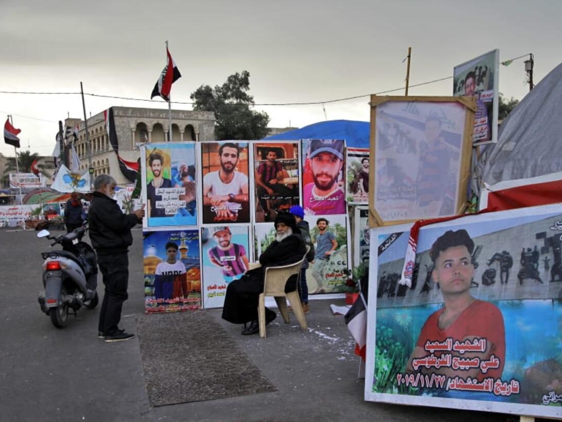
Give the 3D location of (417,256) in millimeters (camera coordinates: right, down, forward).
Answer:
(1039, 346, 3959)

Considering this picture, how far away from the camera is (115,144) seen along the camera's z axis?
51.4 meters

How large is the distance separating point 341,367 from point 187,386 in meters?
1.50

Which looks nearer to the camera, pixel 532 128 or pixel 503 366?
pixel 503 366

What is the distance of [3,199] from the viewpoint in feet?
163

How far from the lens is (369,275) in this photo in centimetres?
428

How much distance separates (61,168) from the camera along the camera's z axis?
66.5 ft

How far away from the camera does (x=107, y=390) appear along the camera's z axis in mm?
4733

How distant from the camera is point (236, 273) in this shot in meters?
8.07

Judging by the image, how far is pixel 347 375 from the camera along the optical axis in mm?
4856

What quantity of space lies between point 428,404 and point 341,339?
2.44m

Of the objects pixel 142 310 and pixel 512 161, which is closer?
pixel 512 161

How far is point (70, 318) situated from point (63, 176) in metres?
14.2

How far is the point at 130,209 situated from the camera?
3364 centimetres

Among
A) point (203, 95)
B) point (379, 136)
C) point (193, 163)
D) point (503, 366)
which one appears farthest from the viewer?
point (203, 95)

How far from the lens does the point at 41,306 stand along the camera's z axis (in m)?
7.13

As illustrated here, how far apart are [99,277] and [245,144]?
5.98 meters

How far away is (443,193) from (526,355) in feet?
5.62

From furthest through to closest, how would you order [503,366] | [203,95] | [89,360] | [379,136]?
[203,95] > [89,360] > [379,136] > [503,366]

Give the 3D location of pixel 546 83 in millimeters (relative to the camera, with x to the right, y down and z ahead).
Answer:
(3361, -1615, 6563)

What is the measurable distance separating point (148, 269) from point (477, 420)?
17.2 ft

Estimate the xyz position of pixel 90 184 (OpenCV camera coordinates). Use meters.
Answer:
(-8.40, -1.18, 23.04)

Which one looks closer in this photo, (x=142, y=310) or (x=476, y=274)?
(x=476, y=274)
